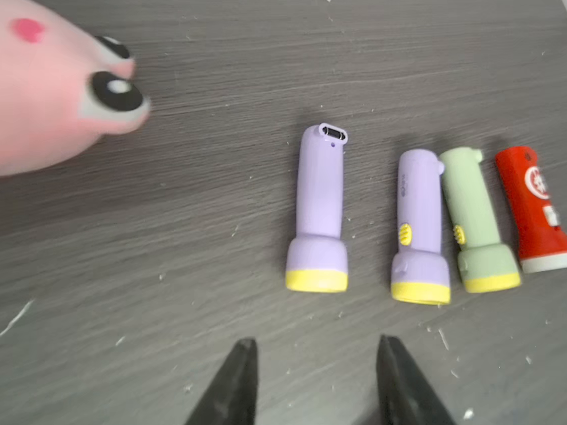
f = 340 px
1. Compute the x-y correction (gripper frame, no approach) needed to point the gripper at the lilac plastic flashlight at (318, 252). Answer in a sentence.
The in-plane displacement from the gripper axis to the lilac plastic flashlight at (318, 252) amounts to 4 millimetres right and 67 millimetres down.
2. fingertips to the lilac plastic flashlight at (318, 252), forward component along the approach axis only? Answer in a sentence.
The approach depth from the fingertips to the lilac plastic flashlight at (318, 252) is about 121 millimetres.
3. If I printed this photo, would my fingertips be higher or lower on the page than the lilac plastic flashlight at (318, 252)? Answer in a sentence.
In the photo, the fingertips appear lower than the lilac plastic flashlight at (318, 252).
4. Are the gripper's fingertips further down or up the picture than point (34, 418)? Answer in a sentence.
In the picture, the gripper's fingertips appear further up.
